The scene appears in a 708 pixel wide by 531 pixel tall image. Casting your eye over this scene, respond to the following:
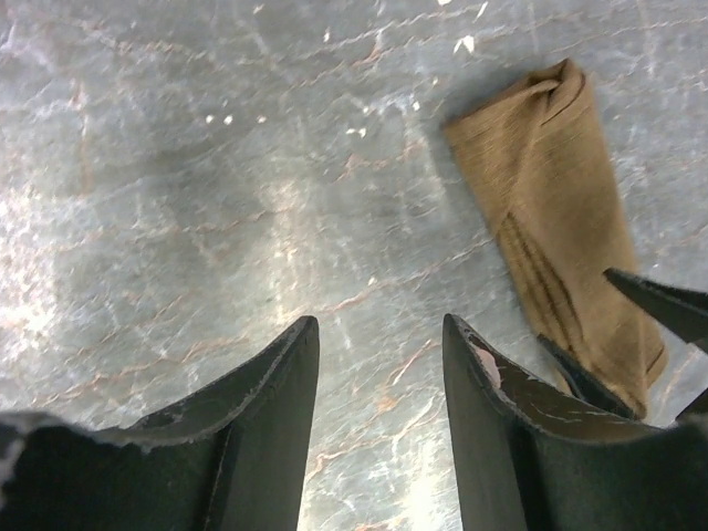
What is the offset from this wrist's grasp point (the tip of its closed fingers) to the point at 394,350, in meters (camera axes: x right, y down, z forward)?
(0.015, 0.028, 0.119)

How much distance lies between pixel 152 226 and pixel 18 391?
0.273ft

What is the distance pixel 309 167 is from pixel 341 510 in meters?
0.202

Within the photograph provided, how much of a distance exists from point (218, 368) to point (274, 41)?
5.79 inches

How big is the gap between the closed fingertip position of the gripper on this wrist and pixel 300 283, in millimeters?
91

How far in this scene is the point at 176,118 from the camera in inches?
7.57

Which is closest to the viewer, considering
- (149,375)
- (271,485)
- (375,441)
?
(271,485)

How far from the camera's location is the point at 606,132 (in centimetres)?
29.0

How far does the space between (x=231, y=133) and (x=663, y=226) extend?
0.314 meters

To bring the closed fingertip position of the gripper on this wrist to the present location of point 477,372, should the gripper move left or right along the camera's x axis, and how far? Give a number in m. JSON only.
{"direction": "right", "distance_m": 0.017}

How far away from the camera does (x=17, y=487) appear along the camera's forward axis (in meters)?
0.034

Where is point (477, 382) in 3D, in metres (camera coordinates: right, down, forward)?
(0.024, 0.023, 0.091)

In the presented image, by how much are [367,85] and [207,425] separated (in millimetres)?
184

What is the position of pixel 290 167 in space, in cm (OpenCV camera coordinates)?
(-2.8, -4.4, 21.6)

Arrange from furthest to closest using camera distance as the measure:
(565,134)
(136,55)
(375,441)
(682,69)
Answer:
1. (682,69)
2. (375,441)
3. (565,134)
4. (136,55)

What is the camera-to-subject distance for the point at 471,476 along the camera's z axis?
98 millimetres

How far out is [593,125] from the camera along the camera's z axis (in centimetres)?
25.5

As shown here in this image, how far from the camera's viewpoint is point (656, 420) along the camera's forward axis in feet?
1.358

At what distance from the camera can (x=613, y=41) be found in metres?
0.273

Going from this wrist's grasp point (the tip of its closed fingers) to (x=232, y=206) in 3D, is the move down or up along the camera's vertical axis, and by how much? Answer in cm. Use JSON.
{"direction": "up", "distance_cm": 4.5}

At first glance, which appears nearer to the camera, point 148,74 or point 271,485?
point 271,485

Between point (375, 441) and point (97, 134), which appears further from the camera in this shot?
point (375, 441)

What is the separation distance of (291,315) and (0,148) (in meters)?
0.130

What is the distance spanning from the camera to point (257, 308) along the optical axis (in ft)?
0.747

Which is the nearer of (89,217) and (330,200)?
(89,217)

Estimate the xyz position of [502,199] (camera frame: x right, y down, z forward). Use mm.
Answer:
(79, -35, 250)

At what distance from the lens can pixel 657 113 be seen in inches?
12.01
